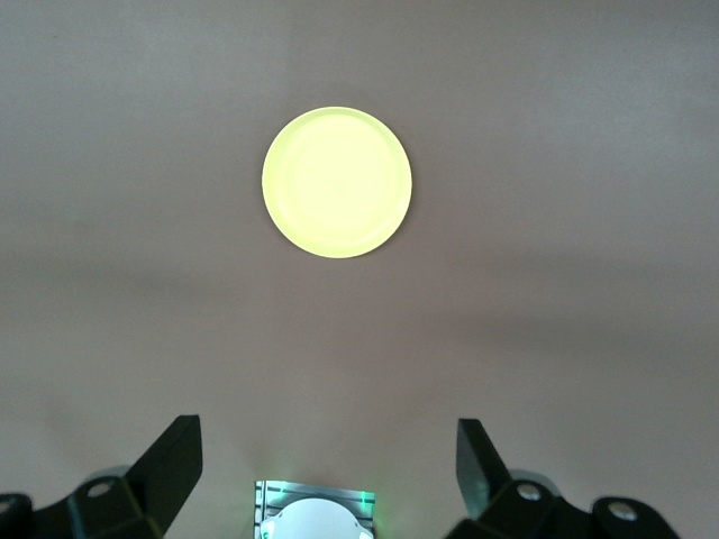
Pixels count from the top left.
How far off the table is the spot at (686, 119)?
~0.0 centimetres
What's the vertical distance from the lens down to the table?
~55.8 centimetres
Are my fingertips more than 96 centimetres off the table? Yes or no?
no
